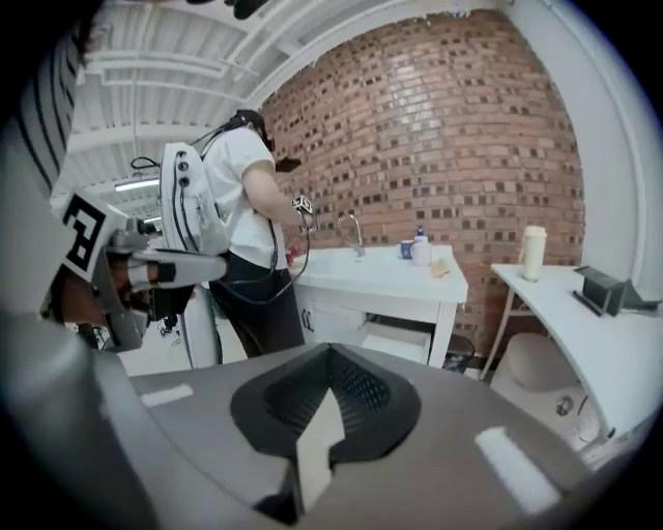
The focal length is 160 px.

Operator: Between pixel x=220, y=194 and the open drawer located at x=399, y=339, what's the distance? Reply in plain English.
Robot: Approximately 813mm.
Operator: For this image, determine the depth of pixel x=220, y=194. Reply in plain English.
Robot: Roughly 409mm.
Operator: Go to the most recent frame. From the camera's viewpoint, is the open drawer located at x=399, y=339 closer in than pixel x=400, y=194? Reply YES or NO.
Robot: YES
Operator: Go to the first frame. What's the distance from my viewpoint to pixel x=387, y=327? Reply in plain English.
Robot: Around 575mm.
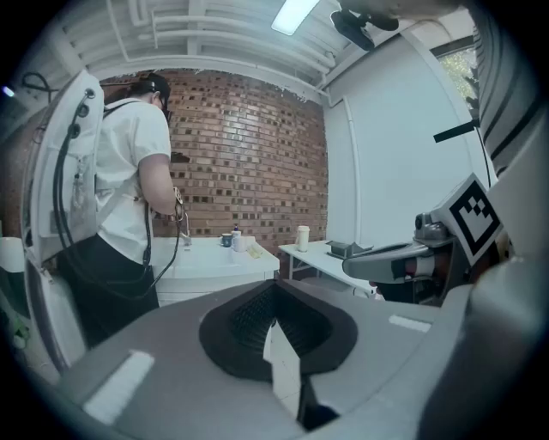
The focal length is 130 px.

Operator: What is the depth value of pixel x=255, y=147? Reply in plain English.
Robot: About 1263mm.
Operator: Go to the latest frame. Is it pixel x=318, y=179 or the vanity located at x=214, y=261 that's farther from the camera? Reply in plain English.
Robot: Pixel x=318, y=179, I'd say.
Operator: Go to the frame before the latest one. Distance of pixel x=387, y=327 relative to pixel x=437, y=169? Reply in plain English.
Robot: Around 840mm.
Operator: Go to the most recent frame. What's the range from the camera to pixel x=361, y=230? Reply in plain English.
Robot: 1093mm from the camera.
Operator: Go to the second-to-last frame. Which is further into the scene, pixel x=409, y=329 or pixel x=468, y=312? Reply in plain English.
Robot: Pixel x=468, y=312 is farther.
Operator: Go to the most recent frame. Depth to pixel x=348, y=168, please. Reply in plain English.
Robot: 1208mm from the camera.
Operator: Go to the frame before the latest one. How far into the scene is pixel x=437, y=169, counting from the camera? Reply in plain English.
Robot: 671mm, roughly.
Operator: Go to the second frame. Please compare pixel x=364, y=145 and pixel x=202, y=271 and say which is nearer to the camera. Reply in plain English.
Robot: That would be pixel x=202, y=271.
